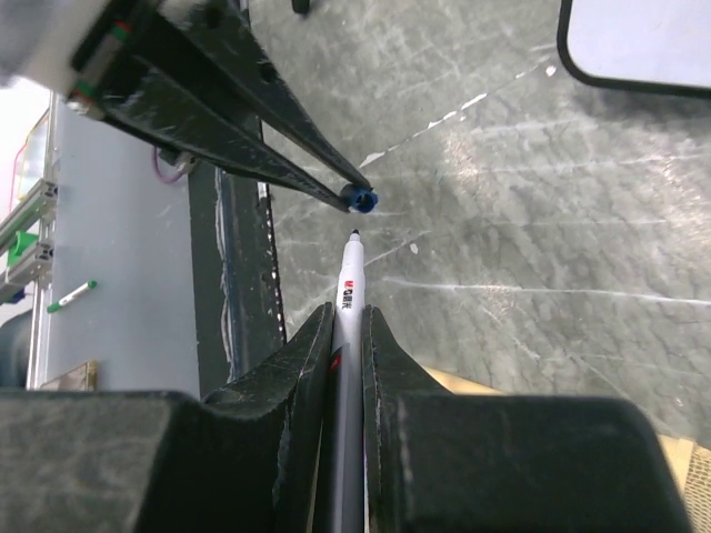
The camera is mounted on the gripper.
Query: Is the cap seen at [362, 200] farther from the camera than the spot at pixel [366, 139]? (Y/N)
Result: N
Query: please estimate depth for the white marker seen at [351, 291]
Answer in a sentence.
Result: The white marker seen at [351, 291] sits 5.8 inches from the camera.
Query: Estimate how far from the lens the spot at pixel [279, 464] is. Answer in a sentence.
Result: The depth of the spot at pixel [279, 464] is 2.4 inches.
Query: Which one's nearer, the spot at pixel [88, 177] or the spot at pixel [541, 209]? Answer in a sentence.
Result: Between the spot at pixel [88, 177] and the spot at pixel [541, 209], the one closer to the camera is the spot at pixel [541, 209].
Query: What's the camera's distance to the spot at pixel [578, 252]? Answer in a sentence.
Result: In this image, the depth of the spot at pixel [578, 252] is roughly 9.7 inches.
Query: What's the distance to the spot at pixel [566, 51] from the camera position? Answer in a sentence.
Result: Looking through the camera, the spot at pixel [566, 51] is about 9.2 inches away.
